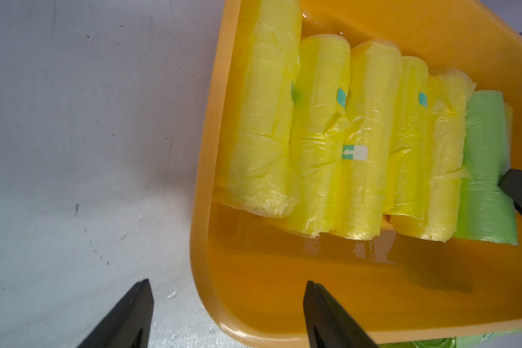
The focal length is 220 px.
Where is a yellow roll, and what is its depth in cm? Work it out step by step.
Pixel: (376, 57)
Opposite edges: (354, 239), (378, 41)
Size in the image = sqrt((378 - 354)^2 + (239 - 41)^2) = 199 px
Physical size ≈ 13.8 cm
Distance = focal length * physical size / size in the image = 220 * 13.8 / 199 = 15.3 cm
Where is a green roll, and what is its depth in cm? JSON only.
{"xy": [488, 209], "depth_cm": 19.6}
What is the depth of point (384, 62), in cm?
16.4
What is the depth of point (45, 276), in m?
0.134
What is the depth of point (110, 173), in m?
0.148
